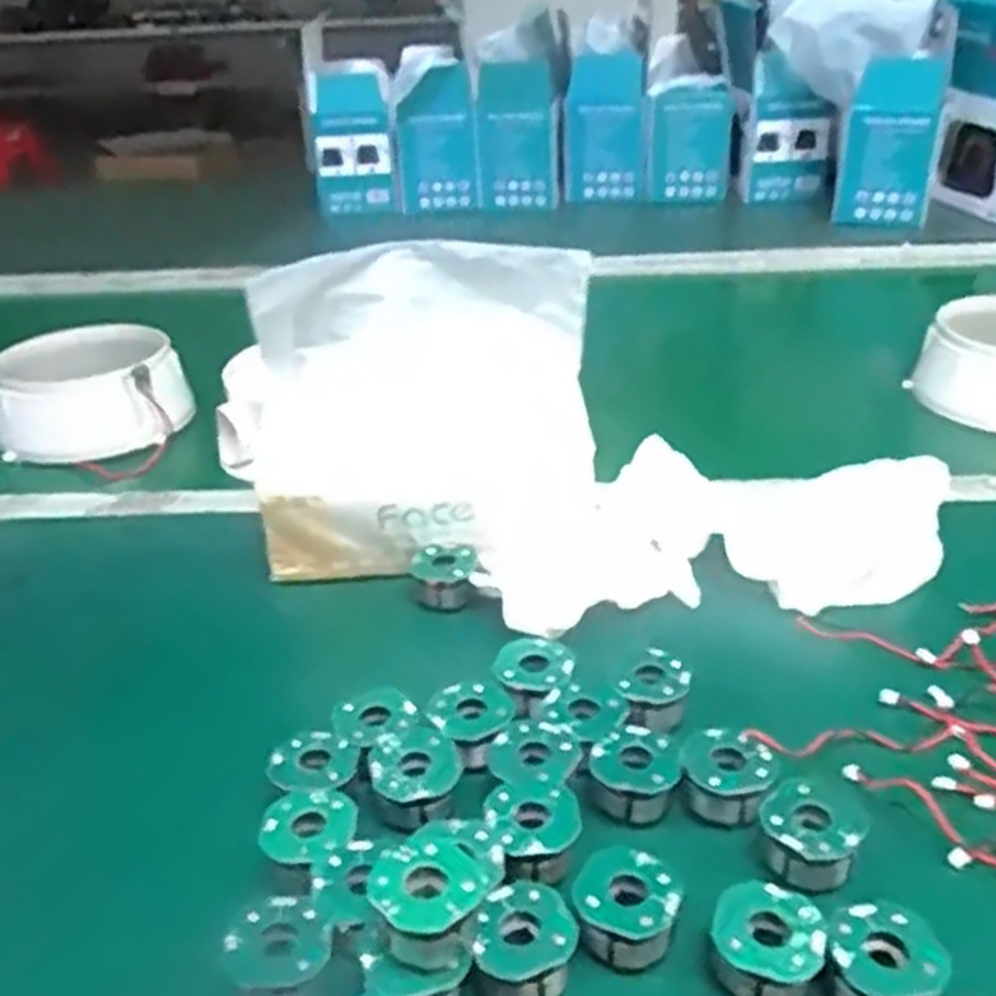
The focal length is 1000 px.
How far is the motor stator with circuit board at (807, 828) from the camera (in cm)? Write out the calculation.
Endpoints: (813, 777), (813, 893)
Physical size ≈ 3.8 cm
Size in pixels = 893 - 777 = 116 px
Depth = focal length * physical size / size in pixels = 1000 * 3.8 / 116 = 32.8 cm
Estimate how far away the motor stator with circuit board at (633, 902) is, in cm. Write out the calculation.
Endpoints: (627, 847), (627, 973)
Physical size ≈ 3.9 cm
Size in pixels = 973 - 847 = 126 px
Depth = focal length * physical size / size in pixels = 1000 * 3.9 / 126 = 31.0 cm
